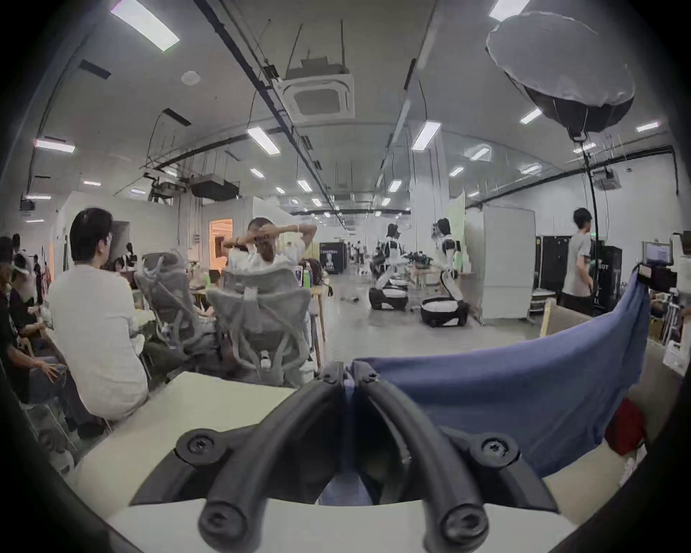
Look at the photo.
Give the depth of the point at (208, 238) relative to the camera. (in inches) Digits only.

242.6

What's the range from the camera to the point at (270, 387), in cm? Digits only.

81.2

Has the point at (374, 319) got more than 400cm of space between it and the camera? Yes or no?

No.

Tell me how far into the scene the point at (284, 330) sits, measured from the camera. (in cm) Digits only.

101.5

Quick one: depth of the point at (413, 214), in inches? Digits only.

219.3

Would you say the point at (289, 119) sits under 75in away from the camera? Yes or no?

No.

